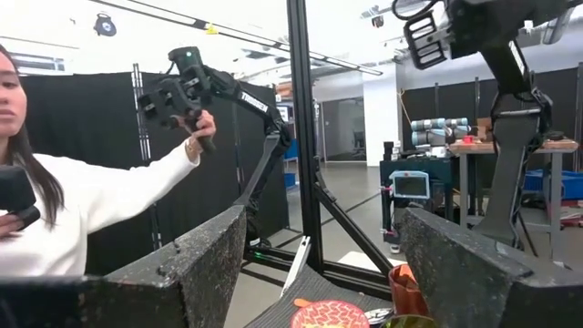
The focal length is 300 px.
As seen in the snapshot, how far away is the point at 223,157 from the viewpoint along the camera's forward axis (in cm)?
280.1

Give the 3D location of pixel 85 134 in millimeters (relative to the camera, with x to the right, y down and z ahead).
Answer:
(-1495, -230, 2098)

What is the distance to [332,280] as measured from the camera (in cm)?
67.2

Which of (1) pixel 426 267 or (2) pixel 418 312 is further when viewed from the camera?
(2) pixel 418 312

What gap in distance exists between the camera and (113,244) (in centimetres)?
223.9

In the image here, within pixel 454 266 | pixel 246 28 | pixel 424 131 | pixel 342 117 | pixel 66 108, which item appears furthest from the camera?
pixel 342 117

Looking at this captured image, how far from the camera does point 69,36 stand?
298.3 centimetres

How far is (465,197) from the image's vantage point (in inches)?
94.00

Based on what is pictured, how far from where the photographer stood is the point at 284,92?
4.40 m

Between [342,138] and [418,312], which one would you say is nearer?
[418,312]

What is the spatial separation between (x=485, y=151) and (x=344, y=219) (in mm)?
2113

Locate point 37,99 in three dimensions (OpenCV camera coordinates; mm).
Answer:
(-1750, -457, 1995)

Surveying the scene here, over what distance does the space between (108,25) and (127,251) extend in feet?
8.02

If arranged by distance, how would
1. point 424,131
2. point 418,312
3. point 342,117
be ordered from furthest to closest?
point 342,117
point 424,131
point 418,312

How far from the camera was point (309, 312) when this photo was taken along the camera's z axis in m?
0.48

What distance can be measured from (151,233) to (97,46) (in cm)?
218.0

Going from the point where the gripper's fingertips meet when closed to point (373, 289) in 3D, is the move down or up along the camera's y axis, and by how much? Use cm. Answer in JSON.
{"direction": "down", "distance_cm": 23.7}

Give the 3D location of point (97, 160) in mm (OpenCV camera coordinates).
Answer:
(-1428, -40, 2138)

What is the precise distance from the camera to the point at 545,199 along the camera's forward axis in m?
2.60

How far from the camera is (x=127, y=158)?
2.21 m

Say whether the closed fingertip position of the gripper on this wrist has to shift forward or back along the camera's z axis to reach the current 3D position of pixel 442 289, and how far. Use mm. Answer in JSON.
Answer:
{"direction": "back", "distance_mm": 30}

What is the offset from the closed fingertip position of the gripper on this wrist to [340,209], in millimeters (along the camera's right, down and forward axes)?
(92, 74, 526)

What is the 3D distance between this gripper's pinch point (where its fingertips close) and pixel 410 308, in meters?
0.44

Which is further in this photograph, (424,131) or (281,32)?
(281,32)

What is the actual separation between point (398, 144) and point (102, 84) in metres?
2.60

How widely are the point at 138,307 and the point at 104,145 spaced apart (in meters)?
2.51

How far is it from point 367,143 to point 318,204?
487.7cm
